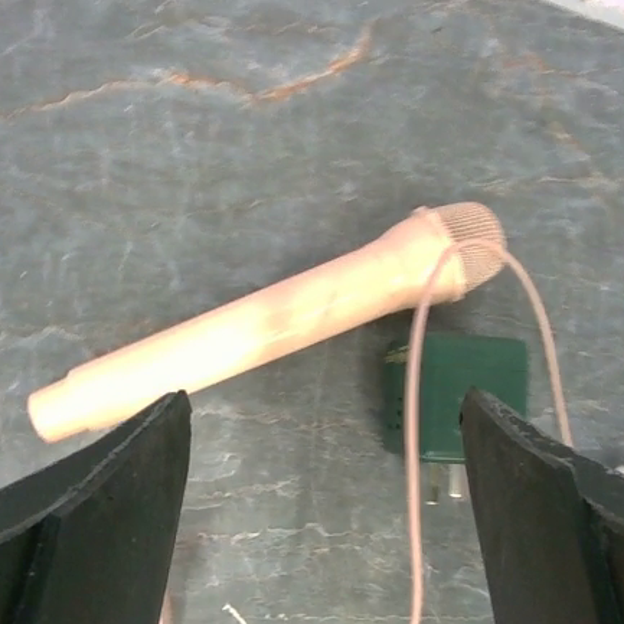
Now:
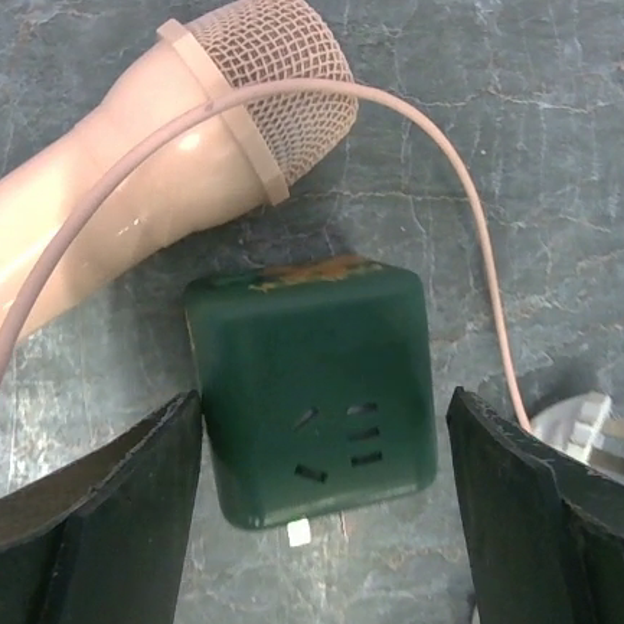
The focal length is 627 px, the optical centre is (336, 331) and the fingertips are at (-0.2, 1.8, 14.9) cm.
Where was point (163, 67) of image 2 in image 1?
[418, 225]
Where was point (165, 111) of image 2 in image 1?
[419, 245]
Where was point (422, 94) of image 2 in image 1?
[533, 269]
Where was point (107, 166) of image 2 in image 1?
[389, 264]
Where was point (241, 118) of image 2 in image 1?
[454, 253]
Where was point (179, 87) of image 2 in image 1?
[427, 235]
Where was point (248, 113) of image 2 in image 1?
[458, 251]
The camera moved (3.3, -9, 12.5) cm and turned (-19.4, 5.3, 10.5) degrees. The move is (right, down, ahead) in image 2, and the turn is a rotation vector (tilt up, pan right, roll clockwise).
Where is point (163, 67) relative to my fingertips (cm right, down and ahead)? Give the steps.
Match in image 1: (418, 225)
Lens distortion: small
With the camera's turn undone = (418, 225) rotated by (19.4, -5.3, -10.5) degrees = (322, -24)
Disparity in x = 322 - 163 = 159 px
Pixels from centre = 322 - 336 = -14 px
Depth = (focal length · move right - pixels from centre · move ahead) / disparity = (627 · 3.3 - (-14) · 12.5) / 159 = (2069.1 - (-175)) / 159 = 2244.1 / 159 = 14.1 cm
Right of the camera = (x - centre x) · depth / focal length = (163 - 336) · 14.1 / 627 = -3.9 cm
Down from the camera = (y - centre y) · depth / focal length = (67 - 331) · 14.1 / 627 = -5.9 cm
From the fingertips = (right, down, depth) - fingertips = (-3.9, -5.9, 14.1) - (-0.2, 1.8, 14.9) = (-3.7, -7.7, -0.8) cm
Between the fingers? no
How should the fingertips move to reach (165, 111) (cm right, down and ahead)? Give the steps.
Match in image 1: (419, 245)
Lens distortion: small
With the camera's turn undone = (419, 245) rotated by (19.4, -5.3, -10.5) degrees = (327, 1)
Disparity in x = 327 - 165 = 162 px
Pixels from centre = 327 - 336 = -9 px
Depth = (focal length · move right - pixels from centre · move ahead) / disparity = (627 · 3.3 - (-9) · 12.5) / 162 = (2069.1 - (-112.5)) / 162 = 2181.6 / 162 = 13.5 cm
Right of the camera = (x - centre x) · depth / focal length = (165 - 336) · 13.5 / 627 = -3.7 cm
Down from the camera = (y - centre y) · depth / focal length = (111 - 331) · 13.5 / 627 = -4.7 cm
From the fingertips = (right, down, depth) - fingertips = (-3.7, -4.7, 13.5) - (-0.2, 1.8, 14.9) = (-3.5, -6.5, -1.4) cm
Between the fingers? no
